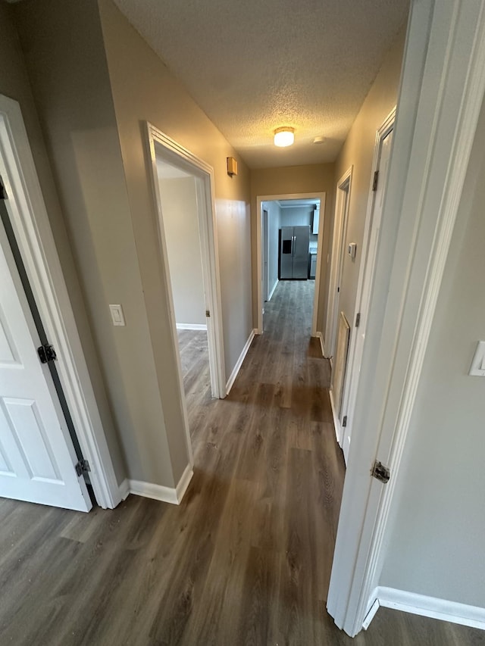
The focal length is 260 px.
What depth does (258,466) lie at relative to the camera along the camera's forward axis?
1840 mm

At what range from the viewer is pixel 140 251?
1147 millimetres

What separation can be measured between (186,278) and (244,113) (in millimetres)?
2724

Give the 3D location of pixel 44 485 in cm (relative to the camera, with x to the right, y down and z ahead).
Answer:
(-118, 97, 153)

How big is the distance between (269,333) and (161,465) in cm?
295

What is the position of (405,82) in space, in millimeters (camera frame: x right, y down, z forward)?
(357, -530, 562)

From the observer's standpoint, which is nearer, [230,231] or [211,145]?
[211,145]

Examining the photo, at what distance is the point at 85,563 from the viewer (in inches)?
51.0

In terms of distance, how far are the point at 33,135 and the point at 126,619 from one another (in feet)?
6.70

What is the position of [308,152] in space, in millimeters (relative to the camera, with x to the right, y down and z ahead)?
(730, -1876, 2812)

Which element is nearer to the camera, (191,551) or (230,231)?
(191,551)

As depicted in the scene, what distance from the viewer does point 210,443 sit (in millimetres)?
2062

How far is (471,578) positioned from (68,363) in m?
1.92

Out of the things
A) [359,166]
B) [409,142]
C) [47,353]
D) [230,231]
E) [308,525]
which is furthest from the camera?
[230,231]

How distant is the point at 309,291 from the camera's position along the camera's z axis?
6.82 metres

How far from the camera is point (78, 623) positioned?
3.59ft

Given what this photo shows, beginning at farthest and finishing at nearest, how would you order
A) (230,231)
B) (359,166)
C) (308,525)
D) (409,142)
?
(230,231) → (359,166) → (308,525) → (409,142)

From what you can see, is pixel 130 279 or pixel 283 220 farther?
pixel 283 220

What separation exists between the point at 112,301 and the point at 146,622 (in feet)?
4.59

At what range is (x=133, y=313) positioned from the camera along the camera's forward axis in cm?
122

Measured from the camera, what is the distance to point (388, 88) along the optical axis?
1196mm

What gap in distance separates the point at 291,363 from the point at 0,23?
3203mm

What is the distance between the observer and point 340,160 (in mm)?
2727
